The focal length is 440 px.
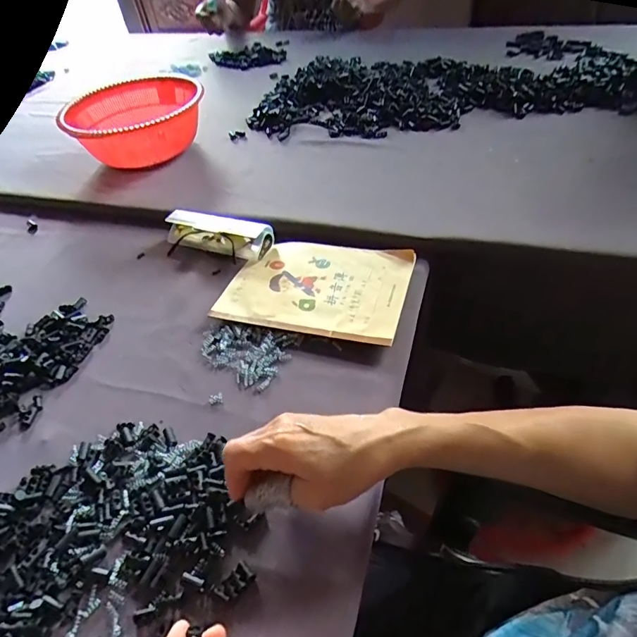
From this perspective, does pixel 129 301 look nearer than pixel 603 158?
Yes

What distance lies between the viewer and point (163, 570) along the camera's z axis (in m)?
0.328

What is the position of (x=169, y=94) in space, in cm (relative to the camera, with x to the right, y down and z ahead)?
(-28.1, -42.2, 83.4)

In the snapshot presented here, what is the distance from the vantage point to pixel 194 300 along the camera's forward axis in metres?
0.533

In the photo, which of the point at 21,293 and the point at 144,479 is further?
the point at 21,293

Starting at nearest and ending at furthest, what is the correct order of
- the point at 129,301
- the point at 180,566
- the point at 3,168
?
the point at 180,566 → the point at 129,301 → the point at 3,168

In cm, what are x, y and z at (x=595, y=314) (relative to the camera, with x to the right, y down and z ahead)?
(36.7, -0.5, 58.5)

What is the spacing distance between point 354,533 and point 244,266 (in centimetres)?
35.1

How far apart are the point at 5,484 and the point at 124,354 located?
16.0cm

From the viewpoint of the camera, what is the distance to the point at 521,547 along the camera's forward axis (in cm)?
61.4

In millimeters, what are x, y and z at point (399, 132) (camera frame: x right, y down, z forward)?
(137, -315, 748)

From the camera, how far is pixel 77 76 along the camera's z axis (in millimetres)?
1302

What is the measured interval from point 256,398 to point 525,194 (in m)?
0.606

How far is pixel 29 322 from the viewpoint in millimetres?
538

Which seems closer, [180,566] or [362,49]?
[180,566]

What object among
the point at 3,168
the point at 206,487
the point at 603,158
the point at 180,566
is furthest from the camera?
the point at 3,168

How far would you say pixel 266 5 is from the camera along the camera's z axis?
1.548 m

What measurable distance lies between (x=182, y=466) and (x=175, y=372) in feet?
0.373

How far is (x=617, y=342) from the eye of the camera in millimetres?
619

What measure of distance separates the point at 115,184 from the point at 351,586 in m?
0.708

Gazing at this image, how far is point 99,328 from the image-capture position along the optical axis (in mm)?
519

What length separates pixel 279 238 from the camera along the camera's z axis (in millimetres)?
593

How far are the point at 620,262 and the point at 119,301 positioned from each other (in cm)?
59.4
